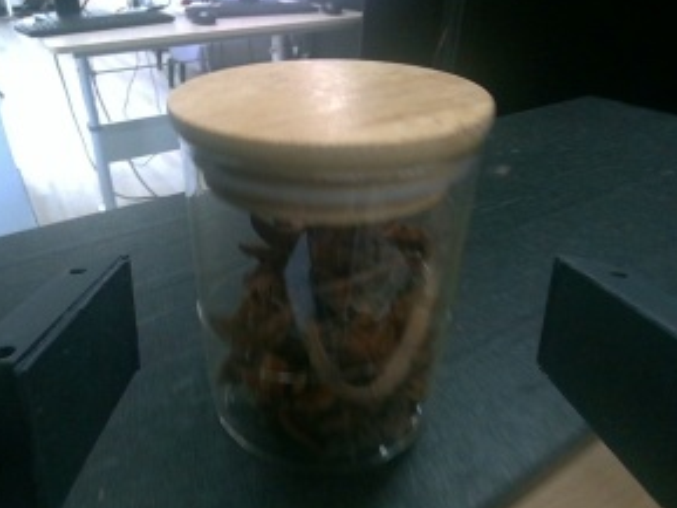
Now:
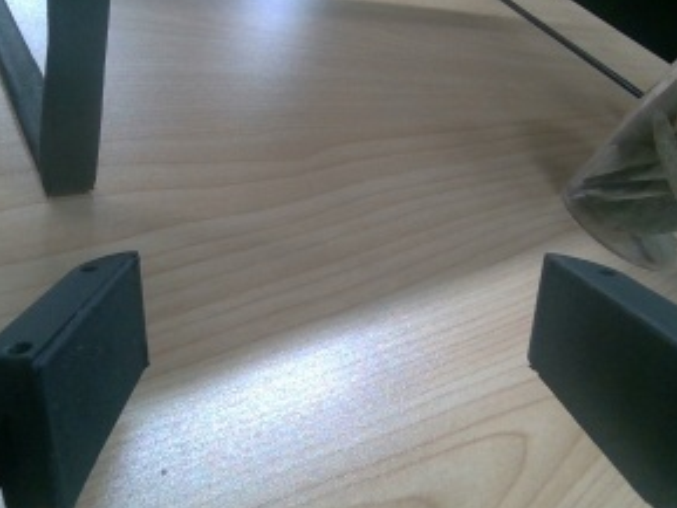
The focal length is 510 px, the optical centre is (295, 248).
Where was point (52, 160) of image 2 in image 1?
out of view
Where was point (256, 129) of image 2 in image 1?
out of view
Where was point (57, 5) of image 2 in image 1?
out of view
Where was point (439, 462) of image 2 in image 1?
out of view
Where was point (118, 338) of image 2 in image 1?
on the gripper
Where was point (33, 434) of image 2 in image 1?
on the gripper
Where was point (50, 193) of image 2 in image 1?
out of view
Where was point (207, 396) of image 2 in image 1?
out of view
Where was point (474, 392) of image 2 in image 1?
out of view
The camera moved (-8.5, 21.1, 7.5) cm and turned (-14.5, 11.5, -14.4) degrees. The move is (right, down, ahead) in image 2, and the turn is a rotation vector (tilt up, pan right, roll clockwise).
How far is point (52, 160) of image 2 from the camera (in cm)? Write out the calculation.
Match in image 1: out of view, so can't triangulate
Depth by eye ~ 13.4 cm
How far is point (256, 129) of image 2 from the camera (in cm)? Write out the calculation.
Match in image 1: out of view, so can't triangulate
Depth by eye ~ 20.3 cm
